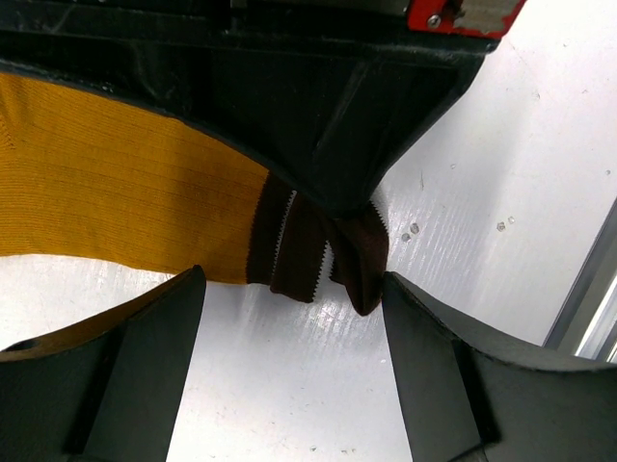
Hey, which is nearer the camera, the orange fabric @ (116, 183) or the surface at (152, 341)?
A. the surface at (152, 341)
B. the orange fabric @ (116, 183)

A

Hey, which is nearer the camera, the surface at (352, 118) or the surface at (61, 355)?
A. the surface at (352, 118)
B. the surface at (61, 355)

B

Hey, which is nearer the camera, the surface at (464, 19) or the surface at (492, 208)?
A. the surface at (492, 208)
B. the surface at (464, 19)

B

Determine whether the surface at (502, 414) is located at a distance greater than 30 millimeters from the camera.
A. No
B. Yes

B

